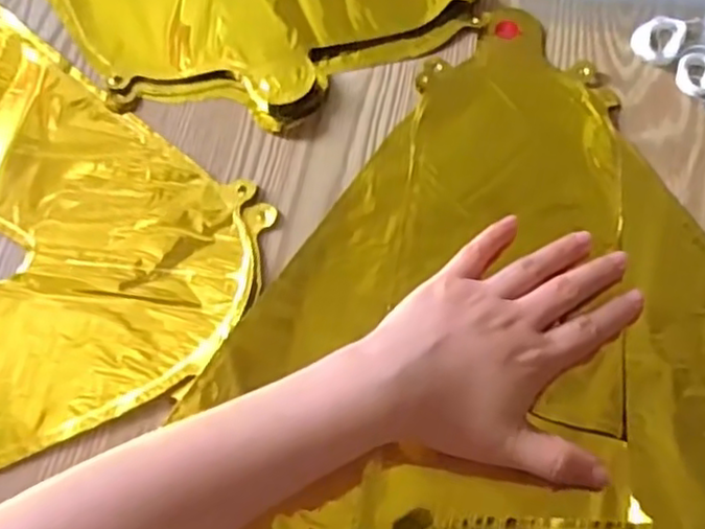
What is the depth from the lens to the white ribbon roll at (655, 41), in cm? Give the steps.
Edge pixels: (629, 41), (686, 41)
Actual size parallel to the image plane ~ 3.6 cm
Size in pixels = 686 - 629 = 57 px
Focal length ~ 720 px
Distance = focal length * actual size / size in pixels = 720 * 3.6 / 57 = 45.5 cm
